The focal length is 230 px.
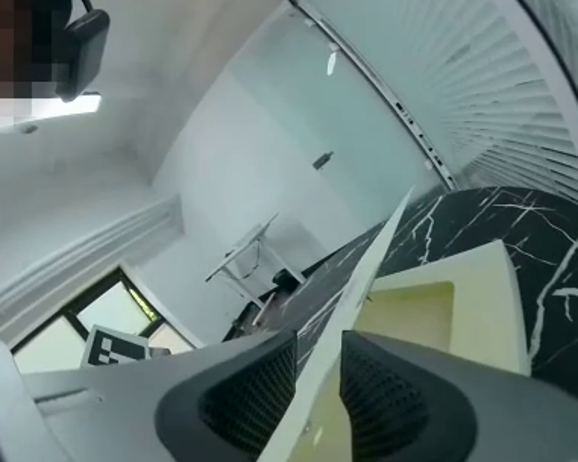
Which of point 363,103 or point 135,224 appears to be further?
point 135,224

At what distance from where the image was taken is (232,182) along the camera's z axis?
2.701 m

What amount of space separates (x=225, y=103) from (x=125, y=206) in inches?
78.28

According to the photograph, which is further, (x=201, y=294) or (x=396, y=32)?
(x=201, y=294)

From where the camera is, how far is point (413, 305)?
0.285 meters

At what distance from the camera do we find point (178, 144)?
9.195ft

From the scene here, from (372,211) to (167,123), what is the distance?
9.238 feet

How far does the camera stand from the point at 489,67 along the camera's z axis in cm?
22.0

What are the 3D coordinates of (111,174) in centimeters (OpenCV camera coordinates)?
(-258.7, -76.7, 288.9)

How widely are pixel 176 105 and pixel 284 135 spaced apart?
158.0cm

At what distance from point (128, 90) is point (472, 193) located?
3226 mm

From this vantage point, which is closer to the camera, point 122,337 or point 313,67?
point 122,337

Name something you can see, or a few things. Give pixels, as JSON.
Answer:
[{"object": "cover", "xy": [349, 296]}]

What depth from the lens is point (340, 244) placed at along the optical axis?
2.563m

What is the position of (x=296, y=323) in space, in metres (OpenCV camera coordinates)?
(0.016, 0.238, 0.568)

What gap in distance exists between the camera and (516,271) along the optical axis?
201 mm

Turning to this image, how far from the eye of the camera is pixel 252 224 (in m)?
2.889

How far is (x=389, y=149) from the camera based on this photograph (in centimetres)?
186.5
